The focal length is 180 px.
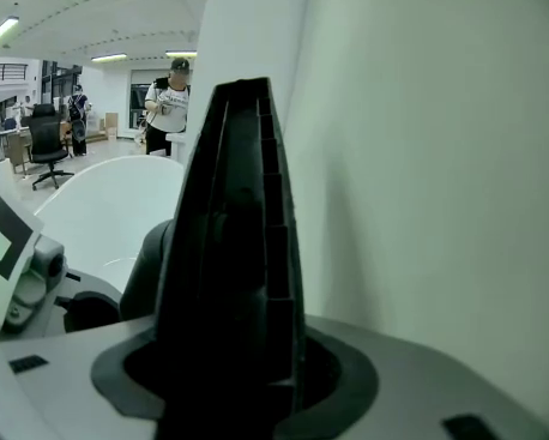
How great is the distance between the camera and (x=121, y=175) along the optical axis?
30.61 inches

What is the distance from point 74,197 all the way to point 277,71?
39.74 inches

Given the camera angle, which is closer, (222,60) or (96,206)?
(222,60)

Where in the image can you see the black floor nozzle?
(233, 247)

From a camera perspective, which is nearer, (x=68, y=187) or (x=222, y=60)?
(x=222, y=60)

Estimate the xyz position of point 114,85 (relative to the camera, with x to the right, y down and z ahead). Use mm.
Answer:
(-5157, -4695, 3707)

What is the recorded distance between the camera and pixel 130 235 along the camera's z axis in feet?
2.678

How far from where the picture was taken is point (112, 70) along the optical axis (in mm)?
3391

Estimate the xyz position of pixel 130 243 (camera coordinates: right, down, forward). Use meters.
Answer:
(-0.816, 0.143, 0.818)

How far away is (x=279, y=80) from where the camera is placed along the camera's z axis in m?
0.294

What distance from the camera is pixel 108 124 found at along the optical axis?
13.995 ft

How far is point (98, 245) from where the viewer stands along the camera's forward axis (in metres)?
0.690

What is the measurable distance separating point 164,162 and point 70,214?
59.3 centimetres

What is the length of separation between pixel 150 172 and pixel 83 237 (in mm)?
527

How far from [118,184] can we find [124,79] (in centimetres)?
672.7

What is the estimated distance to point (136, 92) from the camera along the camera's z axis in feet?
13.608

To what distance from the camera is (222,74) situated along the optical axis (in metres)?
0.280

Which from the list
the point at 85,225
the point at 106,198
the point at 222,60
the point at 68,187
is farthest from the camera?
the point at 106,198
